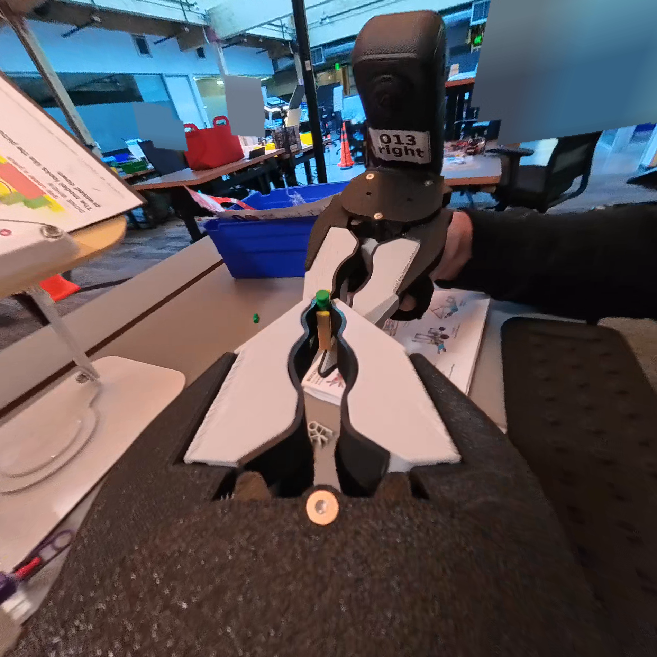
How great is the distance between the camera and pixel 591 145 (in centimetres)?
155.0

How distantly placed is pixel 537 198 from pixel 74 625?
6.944 ft

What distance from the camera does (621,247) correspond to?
0.842ft

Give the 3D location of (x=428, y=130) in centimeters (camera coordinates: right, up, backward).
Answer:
(5.9, 11.6, -16.3)

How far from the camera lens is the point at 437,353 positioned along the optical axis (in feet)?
0.890

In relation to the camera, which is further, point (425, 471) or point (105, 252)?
point (105, 252)

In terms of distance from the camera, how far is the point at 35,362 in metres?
0.393

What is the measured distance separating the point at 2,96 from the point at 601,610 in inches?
21.85

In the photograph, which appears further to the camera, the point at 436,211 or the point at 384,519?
the point at 436,211

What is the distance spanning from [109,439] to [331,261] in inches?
10.67

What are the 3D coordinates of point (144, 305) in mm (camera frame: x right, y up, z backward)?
(-317, 41, -481)

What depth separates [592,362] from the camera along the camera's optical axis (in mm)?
238

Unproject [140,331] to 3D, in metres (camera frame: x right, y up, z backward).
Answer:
(-0.280, -0.004, -0.416)

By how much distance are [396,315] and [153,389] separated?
0.906 feet

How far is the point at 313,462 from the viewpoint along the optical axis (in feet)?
0.732

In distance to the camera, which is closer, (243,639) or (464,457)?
(243,639)

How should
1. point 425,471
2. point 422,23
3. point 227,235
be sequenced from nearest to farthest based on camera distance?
1. point 425,471
2. point 422,23
3. point 227,235

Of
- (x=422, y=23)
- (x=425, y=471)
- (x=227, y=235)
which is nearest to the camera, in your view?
(x=425, y=471)

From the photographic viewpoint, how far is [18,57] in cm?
479.1

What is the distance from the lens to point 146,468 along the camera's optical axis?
0.201ft

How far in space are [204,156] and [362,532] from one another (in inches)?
108.96

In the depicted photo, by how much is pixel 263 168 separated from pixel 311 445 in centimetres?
284.5

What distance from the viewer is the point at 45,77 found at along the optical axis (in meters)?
4.691
